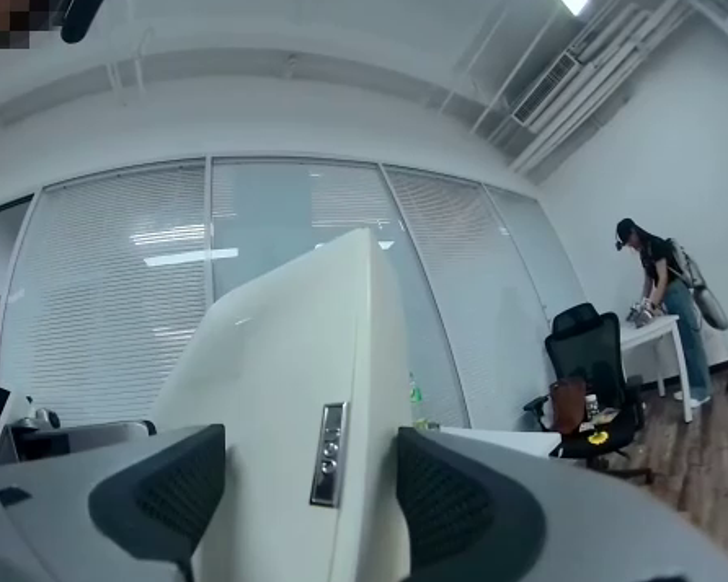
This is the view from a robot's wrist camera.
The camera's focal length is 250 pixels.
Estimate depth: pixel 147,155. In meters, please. around 0.989m
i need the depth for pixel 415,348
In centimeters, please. around 114.6cm
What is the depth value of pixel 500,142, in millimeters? around 2688mm
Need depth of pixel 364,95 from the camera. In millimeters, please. around 2042mm
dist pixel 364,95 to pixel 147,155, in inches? around 76.2in
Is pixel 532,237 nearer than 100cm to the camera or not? no
